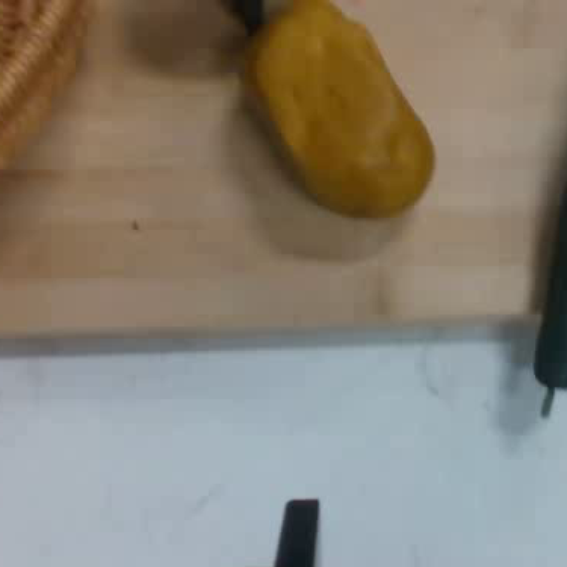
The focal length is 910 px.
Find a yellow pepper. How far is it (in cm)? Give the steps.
Location: (357, 144)
Edges: (282, 144), (394, 78)
Apparent span = sqrt((394 - 282)^2 + (144 - 78)^2) = 130 px
True span: about 5.0 cm
Depth = focal length * true span / apparent span = 910 * 5.0 / 130 = 35.0 cm
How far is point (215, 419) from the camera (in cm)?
38.9
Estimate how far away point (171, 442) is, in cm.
38.7
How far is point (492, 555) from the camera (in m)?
0.38
